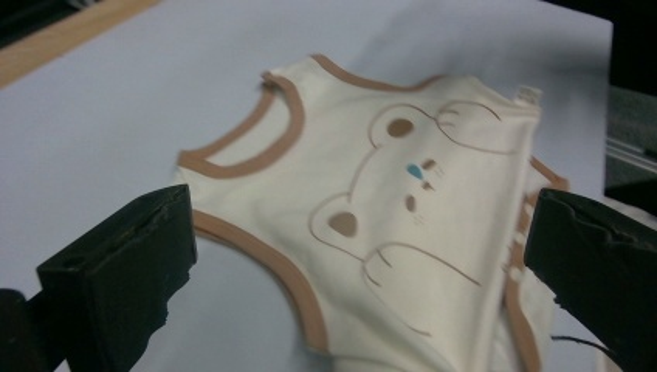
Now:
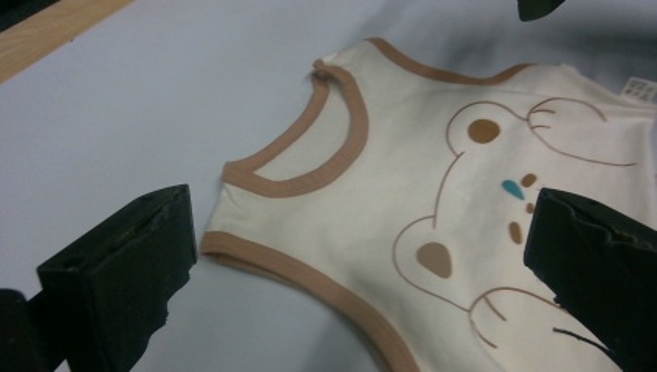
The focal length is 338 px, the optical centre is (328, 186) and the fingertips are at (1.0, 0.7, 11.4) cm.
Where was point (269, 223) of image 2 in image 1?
[213, 197]
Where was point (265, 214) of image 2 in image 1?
[210, 190]
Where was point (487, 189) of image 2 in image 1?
[395, 172]
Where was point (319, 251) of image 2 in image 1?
[251, 218]
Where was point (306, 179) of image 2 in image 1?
[246, 164]
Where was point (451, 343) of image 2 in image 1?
[345, 282]
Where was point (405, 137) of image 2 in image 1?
[334, 132]
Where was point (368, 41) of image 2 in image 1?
[311, 56]
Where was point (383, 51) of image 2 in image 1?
[323, 65]
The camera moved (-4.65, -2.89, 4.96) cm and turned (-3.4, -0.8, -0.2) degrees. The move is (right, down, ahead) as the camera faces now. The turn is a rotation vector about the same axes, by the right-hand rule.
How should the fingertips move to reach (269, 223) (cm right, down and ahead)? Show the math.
In image 1: (213, 197)
Lens distortion: small
Corrected for the turn = (213, 197) rotated by (3.4, 0.8, 0.2) degrees = (218, 177)
Shift in x = 218 - 269 = -51 px
Pixels from centre = 218 - 328 = -110 px
Depth = (focal length * move right - pixels from centre * move ahead) / shift = (338 * (-4.65) - (-110) * 4.96) / (-51) = (-1571.7 - (-545.6)) / (-51) = -1026.1 / (-51) = 20.1 cm
Right of the camera = (x - centre x) * depth / focal length = (269 - 328) * 20.1 / 338 = -3.5 cm
Down from the camera = (y - centre y) * depth / focal length = (223 - 186) * 20.1 / 338 = 2.2 cm
Offset = (right, down, depth) - fingertips = (-3.5, 2.2, 20.1) - (1.0, 0.7, 11.4) = (-4.5, 1.5, 8.7) cm
Between the fingers? no
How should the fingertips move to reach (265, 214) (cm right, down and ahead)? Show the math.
In image 1: (210, 190)
Lens distortion: small
Corrected for the turn = (210, 190) rotated by (3.4, 0.8, 0.2) degrees = (215, 170)
Shift in x = 215 - 265 = -50 px
Pixels from centre = 215 - 328 = -113 px
Depth = (focal length * move right - pixels from centre * move ahead) / shift = (338 * (-4.65) - (-113) * 4.96) / (-50) = (-1571.7 - (-560.48)) / (-50) = -1011.22 / (-50) = 20.2 cm
Right of the camera = (x - centre x) * depth / focal length = (265 - 328) * 20.2 / 338 = -3.8 cm
Down from the camera = (y - centre y) * depth / focal length = (214 - 186) * 20.2 / 338 = 1.7 cm
Offset = (right, down, depth) - fingertips = (-3.8, 1.7, 20.2) - (1.0, 0.7, 11.4) = (-4.8, 1.0, 8.8) cm
Between the fingers? no
